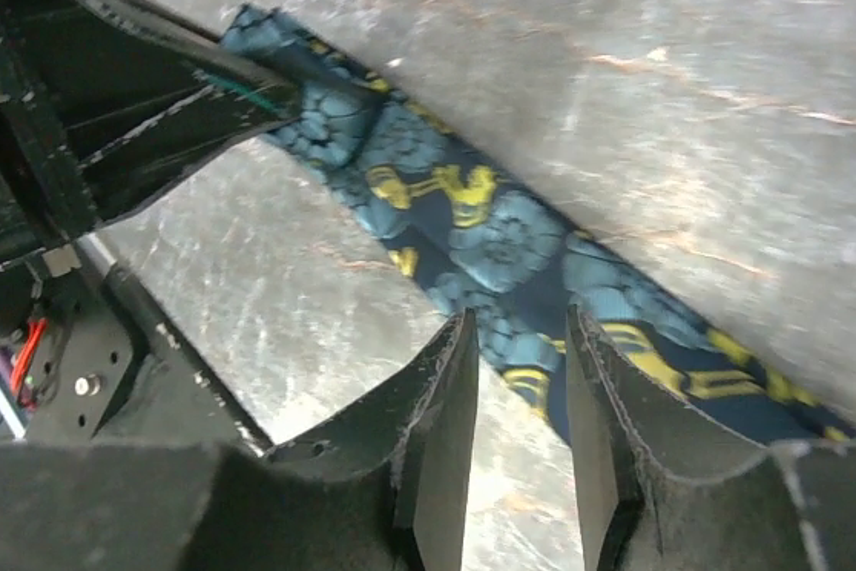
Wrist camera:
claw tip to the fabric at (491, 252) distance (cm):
7.6
